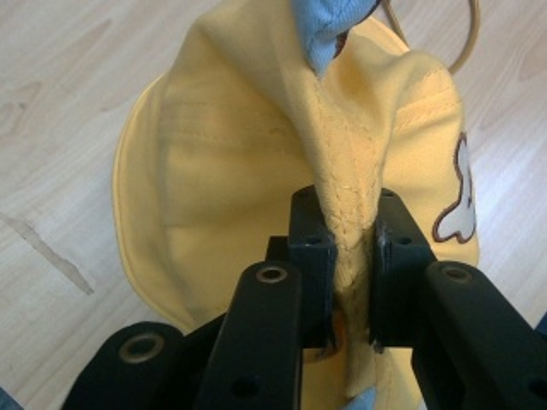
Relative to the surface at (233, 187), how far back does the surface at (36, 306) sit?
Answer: 11.9 centimetres.
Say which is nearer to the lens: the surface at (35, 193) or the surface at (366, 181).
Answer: The surface at (366, 181).
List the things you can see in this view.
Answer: A yellow fabric item with blue parts and a bone-like patch, a tan cord, a black gripper and a light wood-look surface.
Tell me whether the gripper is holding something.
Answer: Yes, it is.
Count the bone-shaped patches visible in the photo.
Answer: One
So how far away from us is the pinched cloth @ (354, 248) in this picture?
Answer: 8.8 centimetres.
